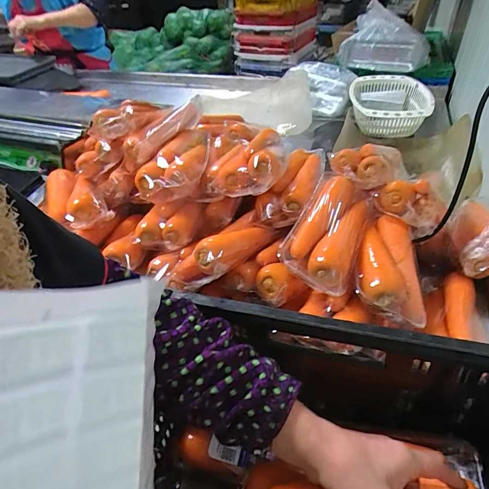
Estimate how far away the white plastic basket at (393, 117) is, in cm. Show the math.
Edge pixels: (349, 100), (435, 100)
Physical span ~ 27.1 cm
Span in pixels = 435 - 349 = 86 px
Focal length ~ 360 px
Depth = focal length * physical span / span in pixels = 360 * 27.1 / 86 = 113.4 cm
